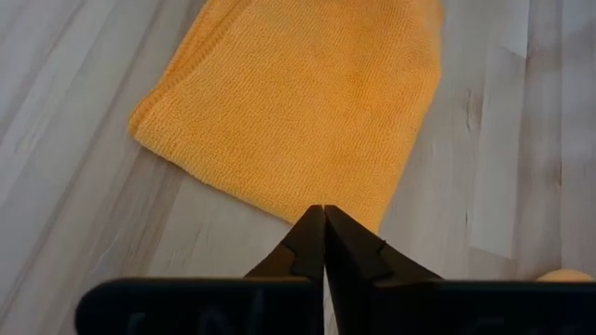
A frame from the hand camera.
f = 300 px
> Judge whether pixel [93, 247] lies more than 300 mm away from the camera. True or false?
false
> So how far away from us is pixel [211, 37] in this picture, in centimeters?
Its depth is about 18.4 cm.
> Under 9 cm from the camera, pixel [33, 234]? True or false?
false
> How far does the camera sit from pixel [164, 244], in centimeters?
15.6 cm.
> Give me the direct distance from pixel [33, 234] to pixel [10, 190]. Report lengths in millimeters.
I get 23 mm.
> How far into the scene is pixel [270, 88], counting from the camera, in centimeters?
It's roughly 18.9 cm from the lens.
